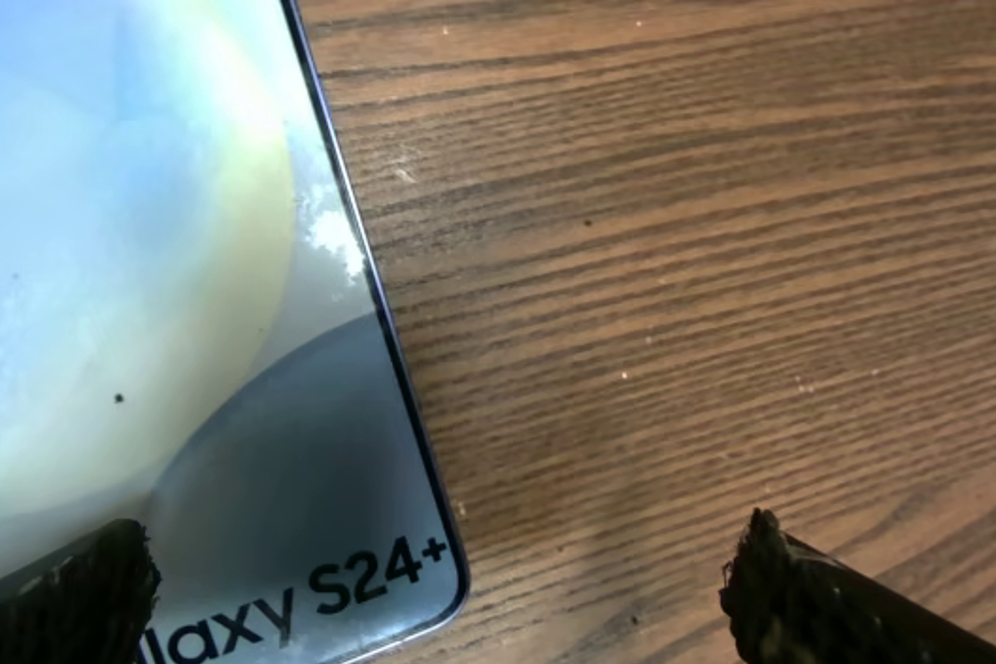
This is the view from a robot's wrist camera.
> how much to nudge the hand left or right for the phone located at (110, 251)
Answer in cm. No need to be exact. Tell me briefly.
Looks like 6 centimeters left.
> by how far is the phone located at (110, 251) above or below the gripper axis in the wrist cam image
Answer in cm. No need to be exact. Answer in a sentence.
Nudge it 4 centimeters up.
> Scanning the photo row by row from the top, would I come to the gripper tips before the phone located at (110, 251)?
No.
